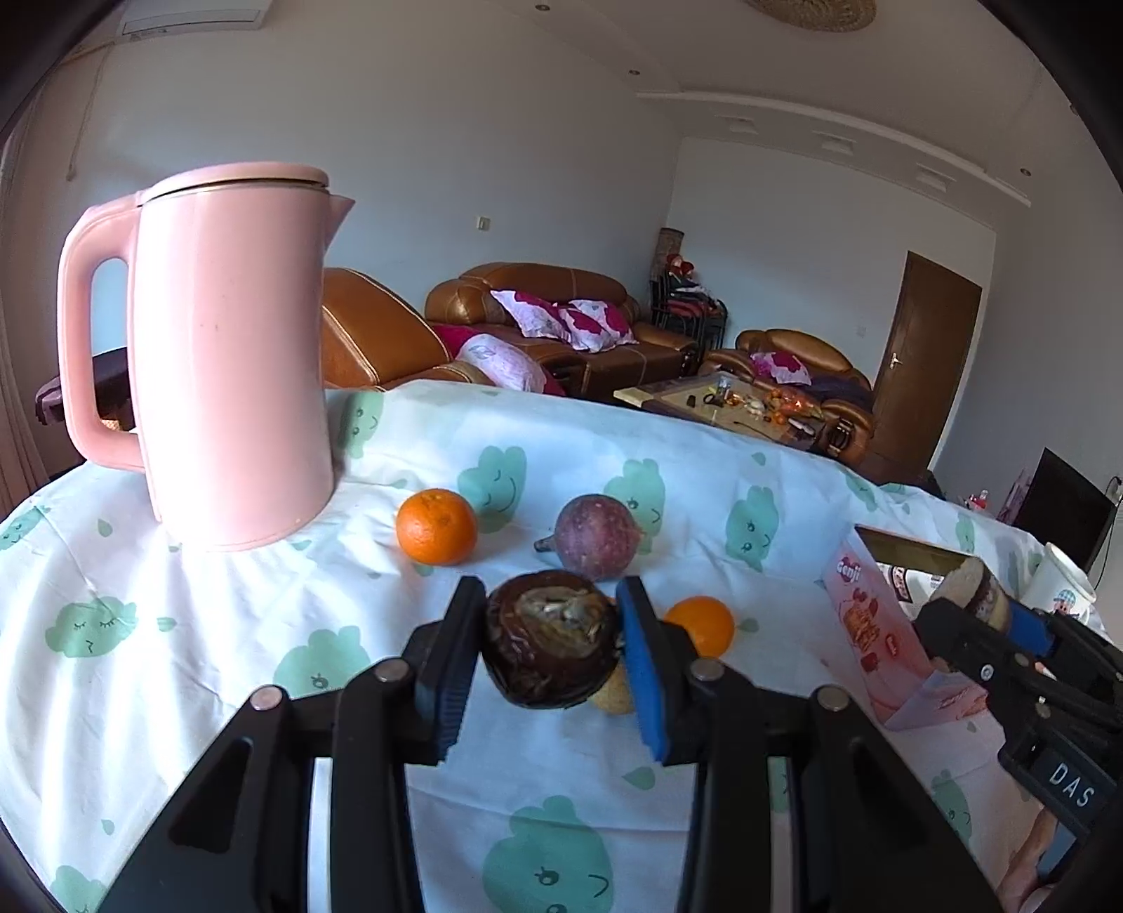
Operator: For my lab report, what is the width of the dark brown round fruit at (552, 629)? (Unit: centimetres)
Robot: 3.3 centimetres
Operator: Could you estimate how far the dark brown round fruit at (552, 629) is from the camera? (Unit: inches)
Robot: 3.9 inches
